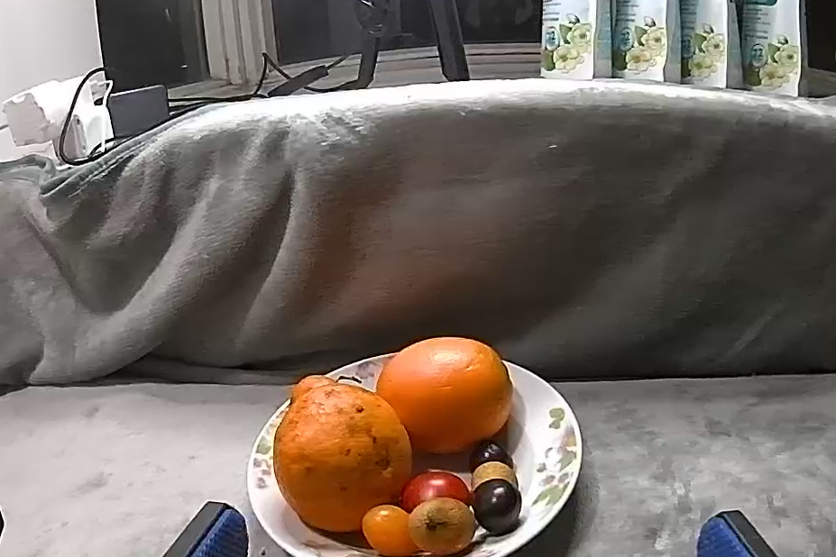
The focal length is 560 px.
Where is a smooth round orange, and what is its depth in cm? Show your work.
Position in the image: (451, 390)
Edges: (417, 343), (481, 439)
Size in pixels = √((481 - 417)² + (439 - 343)²) = 115 px
Actual size ≈ 6.3 cm
Distance = focal length · actual size / size in pixels = 560 · 6.3 / 115 = 30.7 cm
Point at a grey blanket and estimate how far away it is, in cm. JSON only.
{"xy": [581, 227], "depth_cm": 32.7}
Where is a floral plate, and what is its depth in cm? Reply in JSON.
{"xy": [541, 434], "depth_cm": 30.6}
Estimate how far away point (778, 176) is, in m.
0.292
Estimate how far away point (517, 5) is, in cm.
103.1
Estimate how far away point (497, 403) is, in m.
0.298
